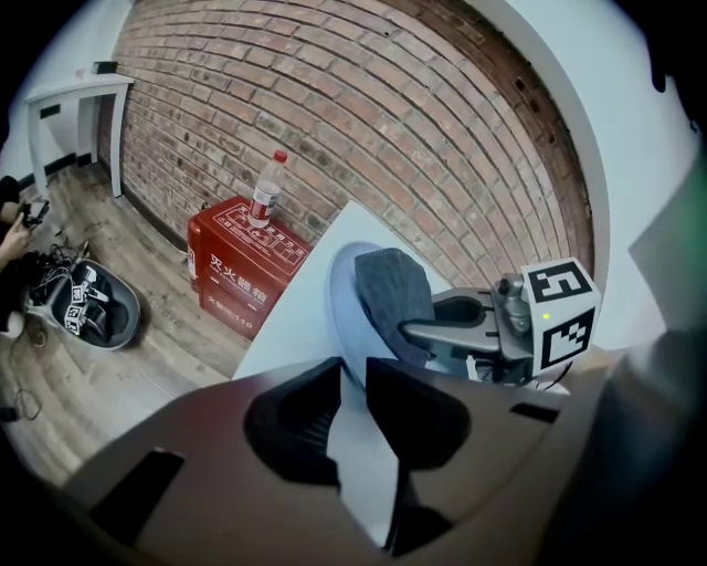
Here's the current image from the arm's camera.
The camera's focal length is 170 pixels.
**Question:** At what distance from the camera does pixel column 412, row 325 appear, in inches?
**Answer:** 6.6 inches

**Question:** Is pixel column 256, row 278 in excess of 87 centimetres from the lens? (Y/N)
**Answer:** N

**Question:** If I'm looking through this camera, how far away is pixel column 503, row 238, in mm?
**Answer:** 454 millimetres

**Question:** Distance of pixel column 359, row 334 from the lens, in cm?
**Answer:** 16.3 centimetres

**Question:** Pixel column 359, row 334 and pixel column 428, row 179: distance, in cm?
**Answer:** 45.8 centimetres

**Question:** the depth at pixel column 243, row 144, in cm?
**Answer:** 38.1 centimetres

